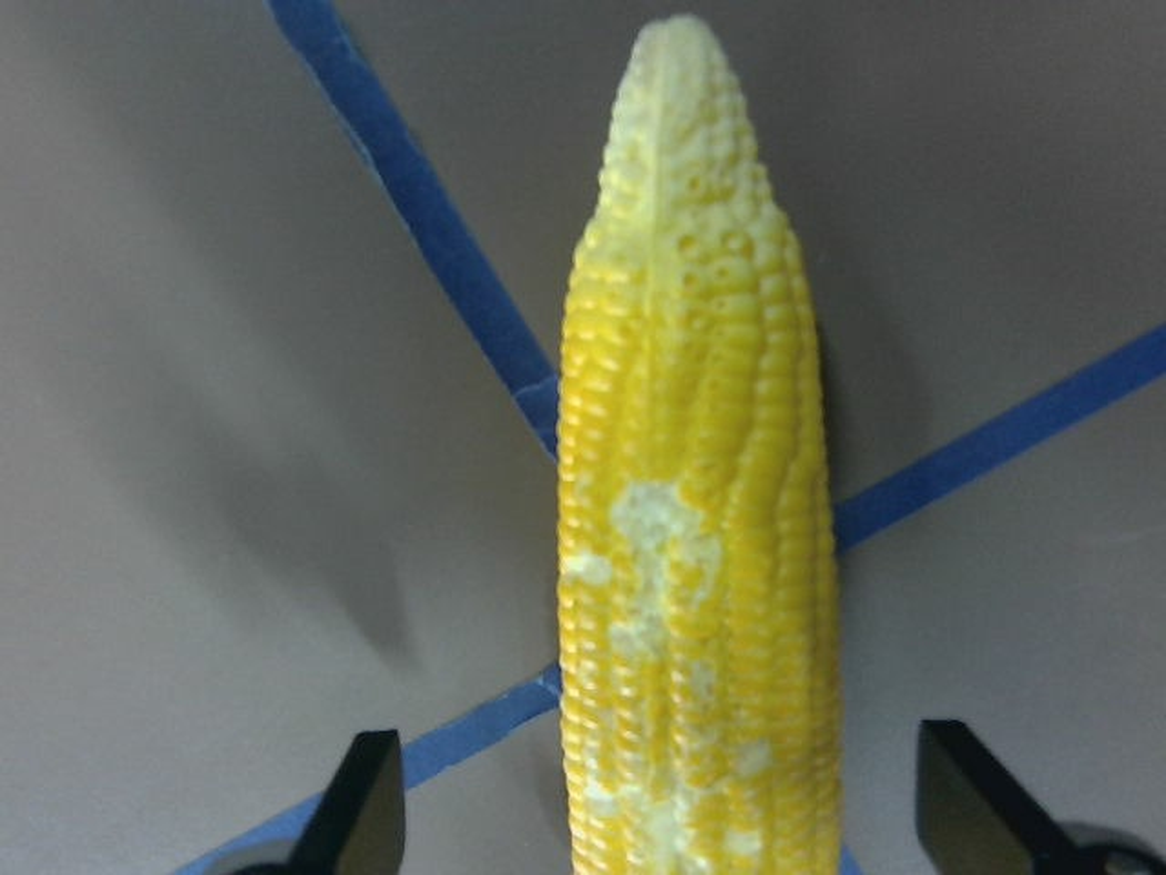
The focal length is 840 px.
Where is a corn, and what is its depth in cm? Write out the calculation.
Location: (698, 600)
Opposite edges: (560, 450), (823, 444)
Size in the image = √((823 − 560)² + (450 − 444)²) = 263 px
Actual size ≈ 4.3 cm
Distance from the camera = focal length × actual size / size in the image = 840 × 4.3 / 263 = 13.7 cm
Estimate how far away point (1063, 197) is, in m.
0.163
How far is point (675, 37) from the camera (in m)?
0.128
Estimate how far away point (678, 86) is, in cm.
12.7
